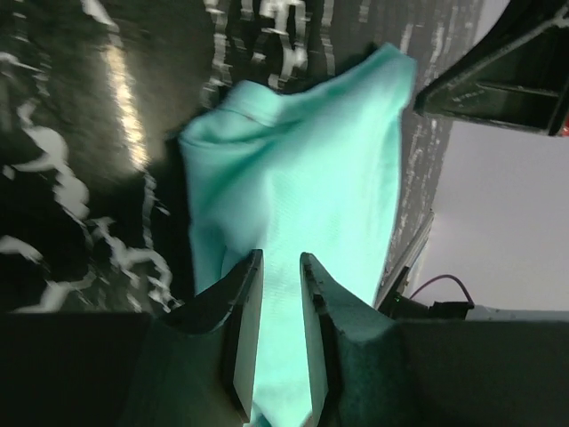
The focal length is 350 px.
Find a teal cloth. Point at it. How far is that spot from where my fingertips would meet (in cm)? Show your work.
Where the fingertips would meet: pixel (281, 261), depth ≈ 14.9 cm
Teal cloth: pixel (293, 173), depth ≈ 16.2 cm
Forward = object depth - fingertip depth = 16.2 - 14.9 = 1.3 cm
Right of the fingertips ≈ 0.6 cm
Down from the fingertips ≈ -3.9 cm
Straight-line distance = √(forward² + right² + down²) = √(1.3² + 0.6² + (-3.9)²) = 4.2 cm
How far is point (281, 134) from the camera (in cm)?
16.1
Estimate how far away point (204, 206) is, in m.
0.14
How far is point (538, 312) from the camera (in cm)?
49.3
